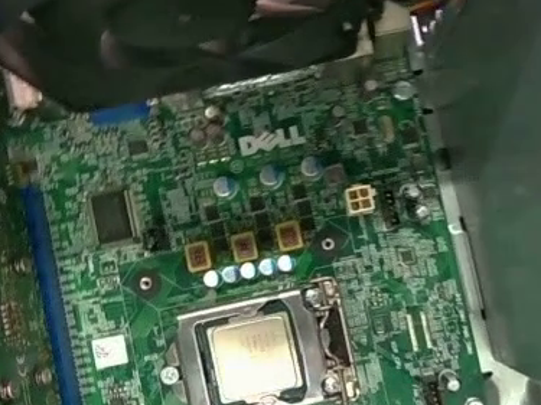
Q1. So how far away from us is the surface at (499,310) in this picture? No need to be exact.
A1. 21 cm

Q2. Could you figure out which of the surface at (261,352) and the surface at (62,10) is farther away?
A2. the surface at (261,352)

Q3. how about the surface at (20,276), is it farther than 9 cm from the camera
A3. yes

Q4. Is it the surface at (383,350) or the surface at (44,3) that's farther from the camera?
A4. the surface at (383,350)

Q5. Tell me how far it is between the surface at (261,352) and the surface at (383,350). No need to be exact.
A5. 5 cm

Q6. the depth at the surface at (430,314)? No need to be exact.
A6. 22 cm

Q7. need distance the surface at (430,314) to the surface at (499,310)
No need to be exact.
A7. 3 cm

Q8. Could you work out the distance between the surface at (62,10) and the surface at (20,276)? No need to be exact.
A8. 11 cm

